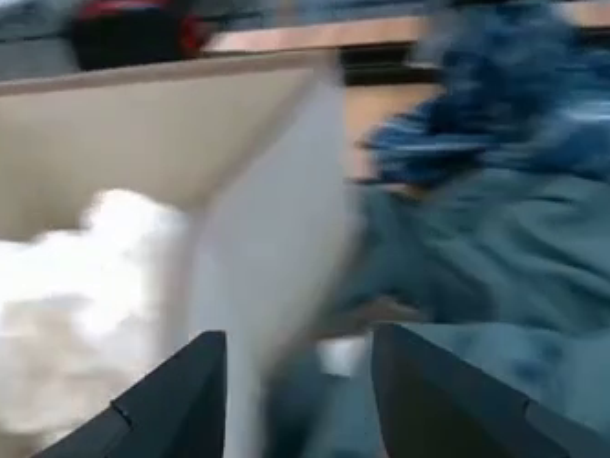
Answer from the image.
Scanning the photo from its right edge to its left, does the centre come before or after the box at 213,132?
before
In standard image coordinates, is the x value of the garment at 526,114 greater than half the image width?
yes
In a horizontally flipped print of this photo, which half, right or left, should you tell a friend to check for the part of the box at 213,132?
right
